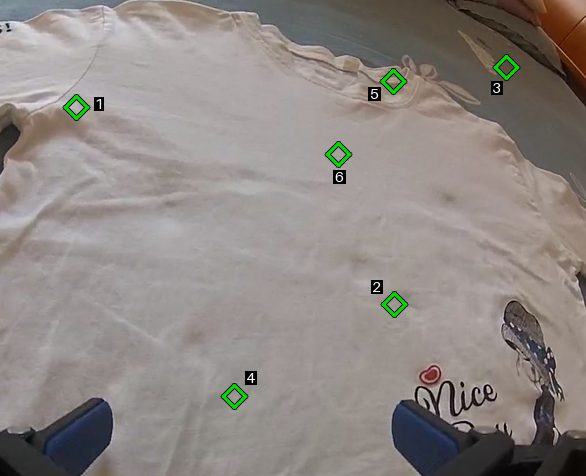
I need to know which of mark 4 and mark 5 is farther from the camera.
mark 5
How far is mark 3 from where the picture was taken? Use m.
0.701
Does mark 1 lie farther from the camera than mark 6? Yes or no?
no
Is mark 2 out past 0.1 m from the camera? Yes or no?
yes
